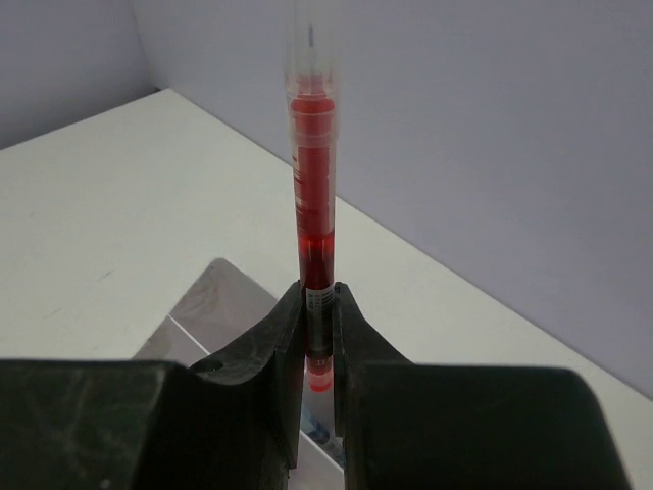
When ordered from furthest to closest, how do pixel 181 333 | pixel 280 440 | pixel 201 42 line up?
pixel 201 42, pixel 181 333, pixel 280 440

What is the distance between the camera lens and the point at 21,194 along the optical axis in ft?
1.592

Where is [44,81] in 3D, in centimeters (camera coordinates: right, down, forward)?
(-42.5, -23.5, 57.8)

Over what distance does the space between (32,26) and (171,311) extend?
531 millimetres

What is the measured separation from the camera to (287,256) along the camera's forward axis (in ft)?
1.464

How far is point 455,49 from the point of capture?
1.015ft

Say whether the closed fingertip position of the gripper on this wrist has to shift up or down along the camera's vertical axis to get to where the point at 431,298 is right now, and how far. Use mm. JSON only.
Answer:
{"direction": "down", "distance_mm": 40}

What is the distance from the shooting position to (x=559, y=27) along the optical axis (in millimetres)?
255

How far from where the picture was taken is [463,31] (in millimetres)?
297

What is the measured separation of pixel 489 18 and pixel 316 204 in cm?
26.1

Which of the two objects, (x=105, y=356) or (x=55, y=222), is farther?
(x=55, y=222)

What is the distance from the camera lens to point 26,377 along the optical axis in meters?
0.033

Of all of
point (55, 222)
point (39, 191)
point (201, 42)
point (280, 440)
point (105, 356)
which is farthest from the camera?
point (201, 42)

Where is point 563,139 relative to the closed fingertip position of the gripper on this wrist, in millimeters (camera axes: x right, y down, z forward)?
(173, -94, 142)

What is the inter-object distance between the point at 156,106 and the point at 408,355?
546 mm

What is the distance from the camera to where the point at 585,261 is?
13.14 inches

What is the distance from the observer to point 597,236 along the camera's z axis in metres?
0.314

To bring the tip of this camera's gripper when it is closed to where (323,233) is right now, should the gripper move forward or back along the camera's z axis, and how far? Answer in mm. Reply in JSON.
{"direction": "back", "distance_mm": 46}

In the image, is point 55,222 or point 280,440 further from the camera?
point 55,222

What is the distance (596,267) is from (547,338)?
100mm

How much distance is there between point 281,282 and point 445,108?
0.232m

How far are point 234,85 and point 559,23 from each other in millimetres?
411

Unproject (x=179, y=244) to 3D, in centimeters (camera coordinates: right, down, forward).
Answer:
(-17.5, 0.3, 44.8)

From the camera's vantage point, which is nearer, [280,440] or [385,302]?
[280,440]

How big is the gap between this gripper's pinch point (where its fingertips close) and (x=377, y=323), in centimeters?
26.0

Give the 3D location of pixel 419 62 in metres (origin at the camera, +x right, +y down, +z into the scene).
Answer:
(0.071, -0.152, 0.337)

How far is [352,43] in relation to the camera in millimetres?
372
